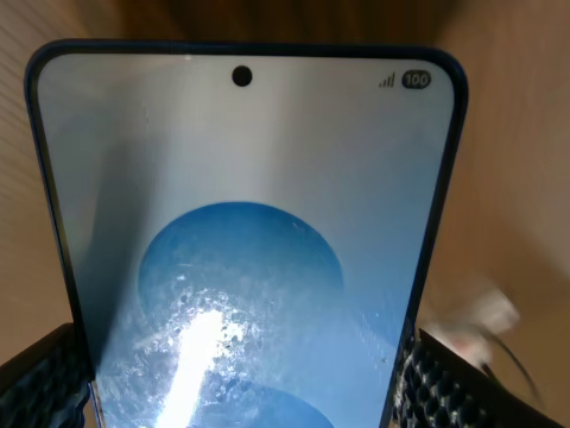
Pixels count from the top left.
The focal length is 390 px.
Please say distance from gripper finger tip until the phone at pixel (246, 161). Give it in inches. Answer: 2.0 in
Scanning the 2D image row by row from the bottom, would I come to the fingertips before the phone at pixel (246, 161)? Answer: yes
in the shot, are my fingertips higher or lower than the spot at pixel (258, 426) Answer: higher
